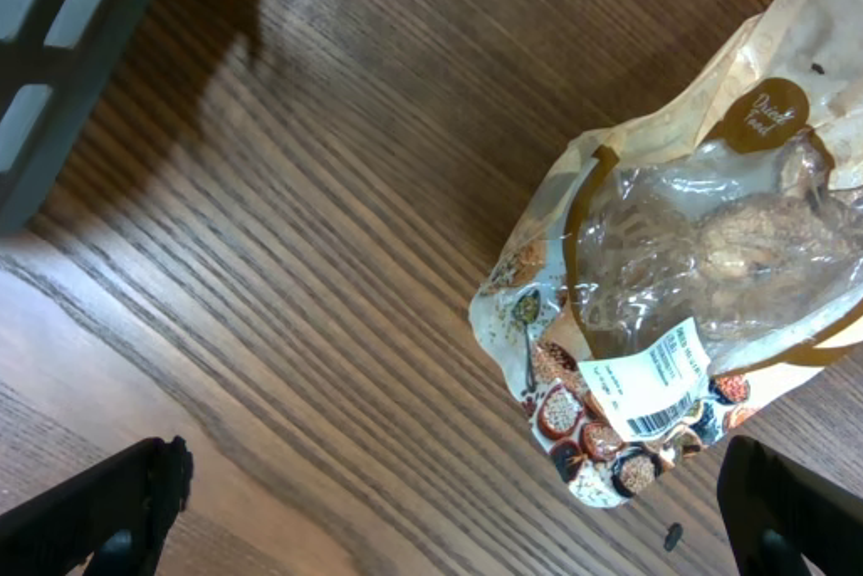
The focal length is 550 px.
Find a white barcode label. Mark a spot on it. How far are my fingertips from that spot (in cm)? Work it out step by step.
Where the fingertips would meet: at (445, 467), depth ≈ 9.5 cm
White barcode label: at (647, 385), depth ≈ 17.7 cm
Forward = object depth − fingertip depth = 17.7 − 9.5 = 8.2 cm
Right of the fingertips ≈ 6.5 cm
Down from the fingertips ≈ 0.2 cm
Total distance = √(forward² + right² + down²) = √(8.2² + 6.5² + 0.2²) = 10.5 cm
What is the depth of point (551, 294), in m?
0.167
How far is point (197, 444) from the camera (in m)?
0.211
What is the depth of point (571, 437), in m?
0.198
